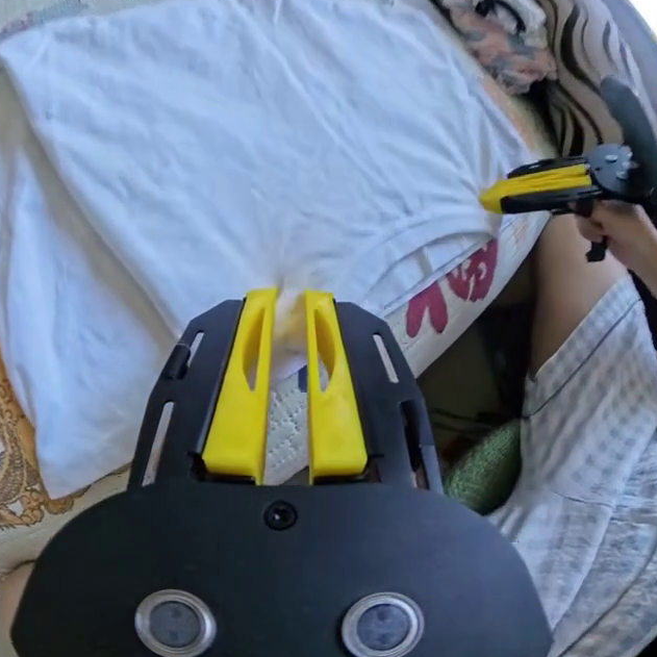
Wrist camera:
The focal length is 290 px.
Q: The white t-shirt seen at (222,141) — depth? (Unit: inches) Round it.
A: 8 inches.
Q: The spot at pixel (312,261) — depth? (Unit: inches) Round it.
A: 9 inches.
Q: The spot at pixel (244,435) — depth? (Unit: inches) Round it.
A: 3 inches.
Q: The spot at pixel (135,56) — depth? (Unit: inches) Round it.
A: 6 inches.
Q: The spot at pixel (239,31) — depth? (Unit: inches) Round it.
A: 8 inches.
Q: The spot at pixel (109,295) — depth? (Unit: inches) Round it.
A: 6 inches.
